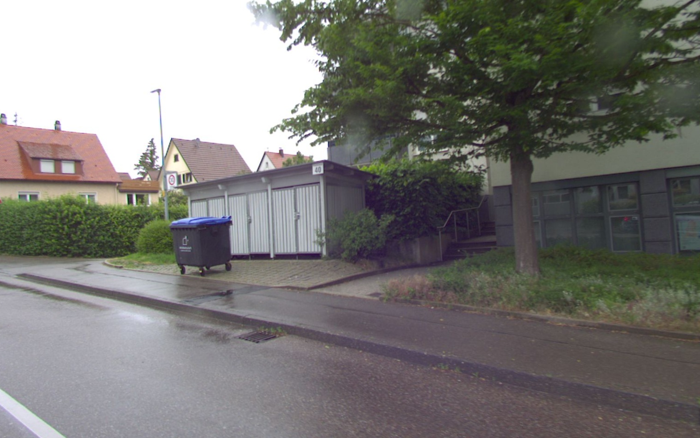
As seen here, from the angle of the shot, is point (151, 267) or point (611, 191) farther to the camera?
point (151, 267)

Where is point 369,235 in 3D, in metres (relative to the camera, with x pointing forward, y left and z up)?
(10.23, -0.41, -0.35)

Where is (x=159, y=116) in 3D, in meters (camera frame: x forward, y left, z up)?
(17.14, 7.31, 3.81)

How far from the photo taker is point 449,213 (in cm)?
1361

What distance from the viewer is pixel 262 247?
12.1 m

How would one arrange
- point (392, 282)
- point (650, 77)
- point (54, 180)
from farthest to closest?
1. point (54, 180)
2. point (392, 282)
3. point (650, 77)

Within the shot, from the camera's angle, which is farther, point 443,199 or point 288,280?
point 443,199

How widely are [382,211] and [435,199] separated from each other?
146 centimetres

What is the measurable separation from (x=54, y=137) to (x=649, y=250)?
45950 millimetres

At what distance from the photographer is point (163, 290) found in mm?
14911

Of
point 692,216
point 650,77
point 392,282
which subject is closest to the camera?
point 650,77

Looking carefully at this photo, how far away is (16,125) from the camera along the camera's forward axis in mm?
40216

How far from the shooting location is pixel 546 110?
22.3ft

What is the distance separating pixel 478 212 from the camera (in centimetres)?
1659

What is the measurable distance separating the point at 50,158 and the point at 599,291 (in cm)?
4226

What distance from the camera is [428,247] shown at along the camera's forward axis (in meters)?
12.3

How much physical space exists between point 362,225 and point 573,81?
5.60m

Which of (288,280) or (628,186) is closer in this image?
(288,280)

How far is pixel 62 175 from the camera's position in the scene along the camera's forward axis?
3781 centimetres

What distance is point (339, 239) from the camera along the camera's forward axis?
411 inches

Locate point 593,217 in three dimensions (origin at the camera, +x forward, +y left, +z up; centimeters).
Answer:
(1125, -564, 3)

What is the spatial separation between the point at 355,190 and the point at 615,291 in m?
6.79

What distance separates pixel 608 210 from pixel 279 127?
299 inches
